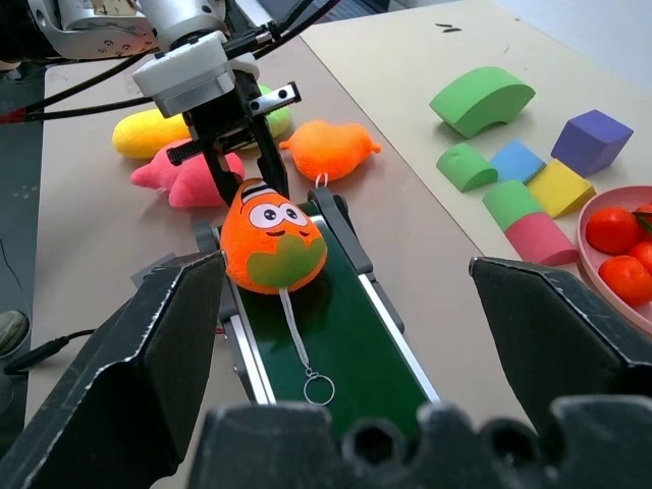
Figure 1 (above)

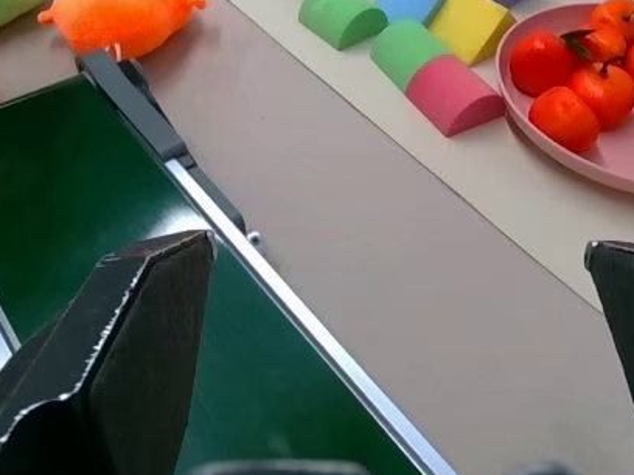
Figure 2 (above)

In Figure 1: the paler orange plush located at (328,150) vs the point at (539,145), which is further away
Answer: The point at (539,145).
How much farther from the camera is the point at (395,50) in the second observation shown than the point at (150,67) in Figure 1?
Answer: 21.4 cm.
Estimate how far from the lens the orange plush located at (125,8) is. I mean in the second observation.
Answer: 38.7 cm.
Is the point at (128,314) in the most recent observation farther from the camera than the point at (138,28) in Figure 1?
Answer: Nope.
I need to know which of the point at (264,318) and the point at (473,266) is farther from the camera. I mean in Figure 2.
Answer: The point at (473,266).
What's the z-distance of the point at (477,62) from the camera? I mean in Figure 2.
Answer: 42.2 cm.
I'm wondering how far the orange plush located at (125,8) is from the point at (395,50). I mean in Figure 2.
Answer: 17.5 cm.
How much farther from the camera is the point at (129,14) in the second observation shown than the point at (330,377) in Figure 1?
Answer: 15.3 cm.
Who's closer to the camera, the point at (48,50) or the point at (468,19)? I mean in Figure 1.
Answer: The point at (48,50).
